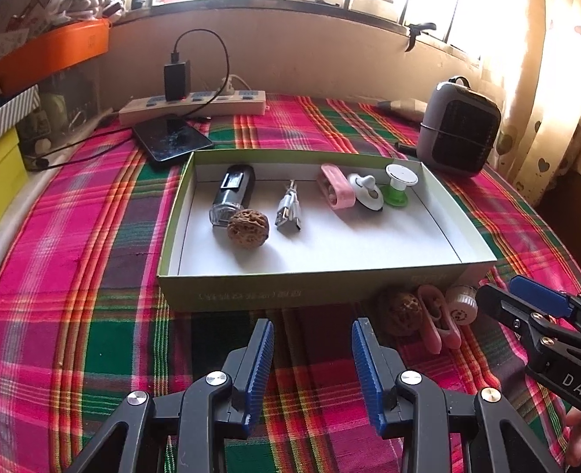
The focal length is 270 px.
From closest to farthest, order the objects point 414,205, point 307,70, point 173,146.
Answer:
1. point 414,205
2. point 173,146
3. point 307,70

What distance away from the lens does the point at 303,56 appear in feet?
1.63

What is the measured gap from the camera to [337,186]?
0.766ft

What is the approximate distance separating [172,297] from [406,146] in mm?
381

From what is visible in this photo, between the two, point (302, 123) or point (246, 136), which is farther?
point (302, 123)

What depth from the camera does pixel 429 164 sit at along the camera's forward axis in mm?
344

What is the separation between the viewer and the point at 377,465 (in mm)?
99

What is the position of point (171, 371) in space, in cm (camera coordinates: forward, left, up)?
(13.0, 6.9, -7.5)

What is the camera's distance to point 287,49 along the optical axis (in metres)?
0.48

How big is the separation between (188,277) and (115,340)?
0.07 m

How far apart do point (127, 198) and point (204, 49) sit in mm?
414

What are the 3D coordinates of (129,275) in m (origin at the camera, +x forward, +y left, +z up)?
(0.173, 0.118, -0.026)

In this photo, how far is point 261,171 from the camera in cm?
25.8

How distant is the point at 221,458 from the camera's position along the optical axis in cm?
5.0

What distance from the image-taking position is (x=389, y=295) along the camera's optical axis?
0.16m

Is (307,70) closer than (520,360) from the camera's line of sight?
No

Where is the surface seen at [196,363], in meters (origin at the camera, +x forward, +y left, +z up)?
(0.136, 0.055, -0.071)

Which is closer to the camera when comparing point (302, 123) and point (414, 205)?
point (414, 205)

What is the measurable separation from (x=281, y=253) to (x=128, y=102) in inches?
21.44

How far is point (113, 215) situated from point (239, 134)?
0.20 m

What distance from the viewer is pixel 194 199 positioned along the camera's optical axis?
9.26 inches

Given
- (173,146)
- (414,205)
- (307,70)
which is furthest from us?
(307,70)

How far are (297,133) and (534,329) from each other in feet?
1.10
